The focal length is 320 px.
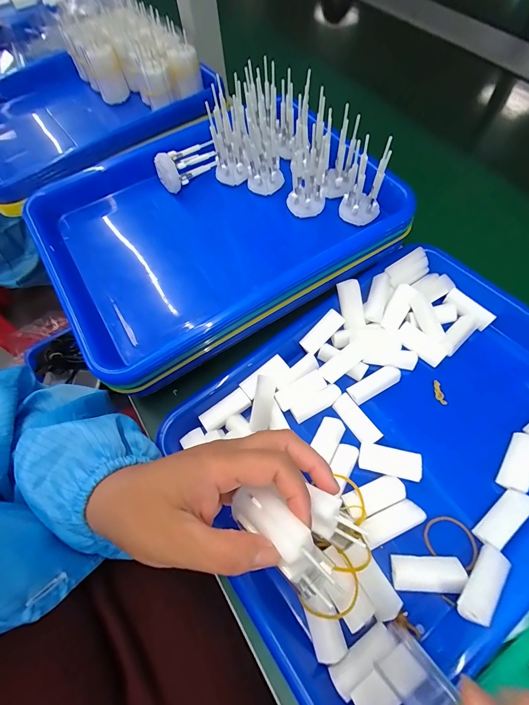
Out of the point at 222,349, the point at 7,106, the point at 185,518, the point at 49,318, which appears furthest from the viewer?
the point at 49,318

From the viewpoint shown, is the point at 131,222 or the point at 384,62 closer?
the point at 131,222

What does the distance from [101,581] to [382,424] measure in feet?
0.781

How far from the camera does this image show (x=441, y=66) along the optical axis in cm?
105.3

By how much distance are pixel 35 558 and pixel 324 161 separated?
386 millimetres

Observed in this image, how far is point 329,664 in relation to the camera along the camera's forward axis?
8.03 inches

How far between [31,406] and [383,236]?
1.174 ft

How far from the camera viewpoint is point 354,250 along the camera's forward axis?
11.43 inches

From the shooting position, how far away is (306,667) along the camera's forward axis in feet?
0.687

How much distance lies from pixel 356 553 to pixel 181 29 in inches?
24.78

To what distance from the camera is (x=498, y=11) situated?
120.6 cm

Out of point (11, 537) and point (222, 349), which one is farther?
point (222, 349)

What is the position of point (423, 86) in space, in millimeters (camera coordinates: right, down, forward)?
(540, -902, 1090)

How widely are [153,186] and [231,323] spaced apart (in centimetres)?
22.2

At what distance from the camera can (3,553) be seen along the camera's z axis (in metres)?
0.179

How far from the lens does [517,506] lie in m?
0.231

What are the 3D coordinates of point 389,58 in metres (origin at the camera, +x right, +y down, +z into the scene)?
(0.413, -0.975, 1.066)

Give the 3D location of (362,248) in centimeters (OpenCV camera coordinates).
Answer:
(8.9, -9.5, 29.4)

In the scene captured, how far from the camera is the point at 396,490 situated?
0.248m

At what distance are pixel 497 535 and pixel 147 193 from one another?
46.0cm

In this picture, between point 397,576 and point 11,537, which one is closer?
point 11,537

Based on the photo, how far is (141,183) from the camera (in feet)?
1.205

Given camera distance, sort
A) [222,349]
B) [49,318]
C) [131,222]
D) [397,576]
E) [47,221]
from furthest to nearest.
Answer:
[49,318] > [131,222] > [47,221] > [222,349] > [397,576]
